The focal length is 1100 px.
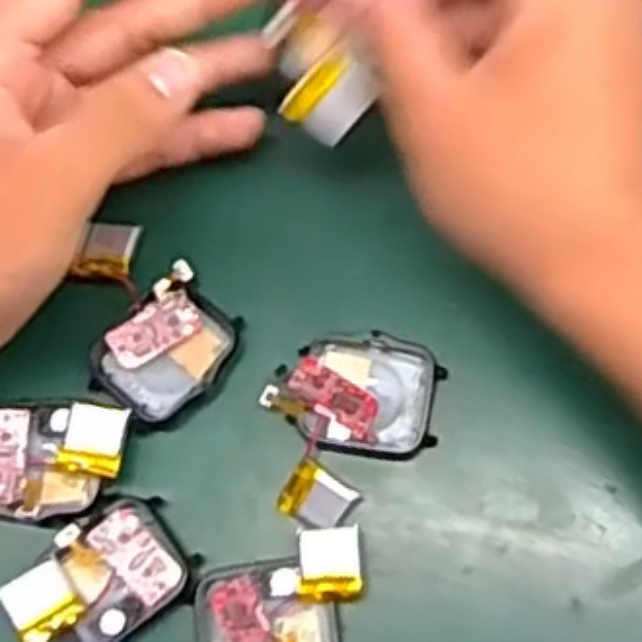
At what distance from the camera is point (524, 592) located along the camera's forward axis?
352 mm

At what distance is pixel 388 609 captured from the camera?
0.358 m

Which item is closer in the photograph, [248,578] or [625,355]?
[625,355]

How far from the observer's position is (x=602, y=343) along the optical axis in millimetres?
291

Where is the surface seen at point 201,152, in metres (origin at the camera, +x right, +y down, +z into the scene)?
(-0.040, -0.057, 0.377)

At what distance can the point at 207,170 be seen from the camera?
1.288ft

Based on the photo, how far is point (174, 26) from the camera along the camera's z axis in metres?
0.348

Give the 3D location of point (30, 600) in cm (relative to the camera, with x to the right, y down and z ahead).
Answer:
(-8.7, 8.4, 35.1)

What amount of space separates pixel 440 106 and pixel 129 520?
16.3 cm

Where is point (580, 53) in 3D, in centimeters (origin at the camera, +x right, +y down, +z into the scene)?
(6.8, -7.0, 28.2)

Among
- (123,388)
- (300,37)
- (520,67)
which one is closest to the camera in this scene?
(520,67)

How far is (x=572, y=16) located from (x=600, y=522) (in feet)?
0.544

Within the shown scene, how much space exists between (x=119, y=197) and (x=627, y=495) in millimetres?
198

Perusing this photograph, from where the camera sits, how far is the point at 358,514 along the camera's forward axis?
0.363m

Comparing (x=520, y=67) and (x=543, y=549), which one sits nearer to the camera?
(x=520, y=67)

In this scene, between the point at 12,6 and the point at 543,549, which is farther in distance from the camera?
the point at 543,549

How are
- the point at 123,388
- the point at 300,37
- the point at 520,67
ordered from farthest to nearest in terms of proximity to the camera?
1. the point at 123,388
2. the point at 300,37
3. the point at 520,67

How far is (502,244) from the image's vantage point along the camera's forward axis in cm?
29.7

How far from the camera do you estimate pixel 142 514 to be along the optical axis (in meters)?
0.361

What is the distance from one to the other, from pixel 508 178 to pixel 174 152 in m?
0.129

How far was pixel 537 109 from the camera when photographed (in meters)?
0.288

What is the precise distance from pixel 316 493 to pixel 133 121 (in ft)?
0.422

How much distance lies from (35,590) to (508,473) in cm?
15.2
